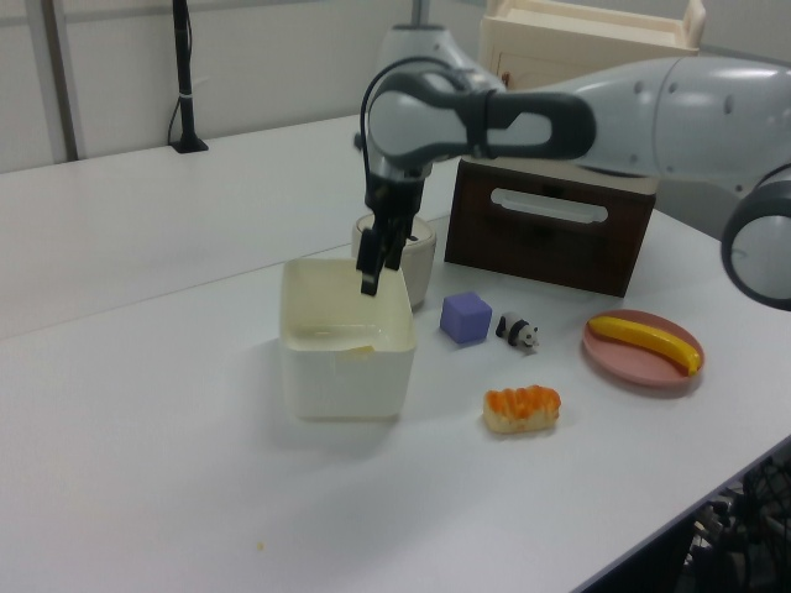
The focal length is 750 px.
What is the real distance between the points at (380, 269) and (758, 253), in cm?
50.5
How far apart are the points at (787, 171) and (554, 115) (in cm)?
20.0
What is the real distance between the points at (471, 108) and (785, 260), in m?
0.32
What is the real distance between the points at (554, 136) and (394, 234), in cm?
34.2
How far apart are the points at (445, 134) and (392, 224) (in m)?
0.24
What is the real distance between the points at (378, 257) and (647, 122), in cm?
40.0
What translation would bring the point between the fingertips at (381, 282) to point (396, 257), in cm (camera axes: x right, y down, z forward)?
2.1, -3.6, 2.6
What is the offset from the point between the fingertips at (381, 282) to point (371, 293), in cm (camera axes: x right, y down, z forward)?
-1.2, 1.6, -5.4
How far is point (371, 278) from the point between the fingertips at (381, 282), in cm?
6.5
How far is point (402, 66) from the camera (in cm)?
87.0
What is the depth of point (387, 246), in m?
1.00
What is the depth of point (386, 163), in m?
0.93
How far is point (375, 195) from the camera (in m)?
0.96
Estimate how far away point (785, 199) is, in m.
0.57
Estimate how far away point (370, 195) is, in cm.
97.1
